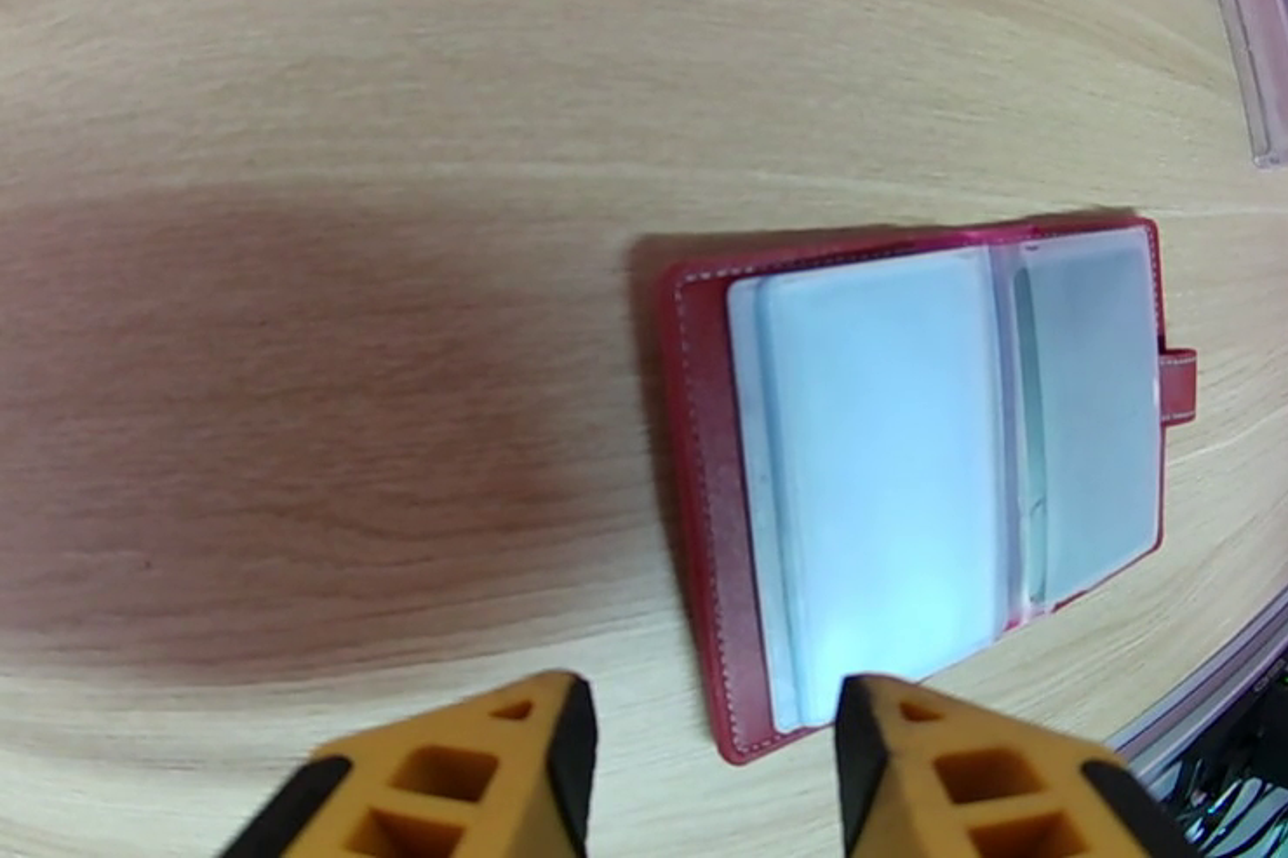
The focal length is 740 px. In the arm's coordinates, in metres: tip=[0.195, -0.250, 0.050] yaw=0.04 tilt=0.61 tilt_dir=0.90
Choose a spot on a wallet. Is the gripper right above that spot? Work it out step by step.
Wallet: pixel (921, 418)
Where the gripper would land: (614, 594)
Error right in the picture ~ 0.062 m
Error up in the picture ~ 0.032 m
Picture right, in the arm's axes = (cos(yaw), sin(yaw)) = (cos(0.04), sin(0.04)) = (0.999, 0.040)
Picture up, in the arm's axes = (-sin(yaw), cos(yaw)) = (-0.040, 0.999)
Move = error right * picture right + error up * picture up = 0.062 * (0.999, 0.040) + 0.032 * (-0.040, 0.999) = (0.061, 0.034) m
Target = tip + move = (0.195, -0.250) + (0.061, 0.034) = (0.256, -0.216) m
Length of the move = sqrt(0.061**2 + 0.034**2) = 0.070 m
Lined up (within 0.02 m)? 0.070 >= 0.02, so no
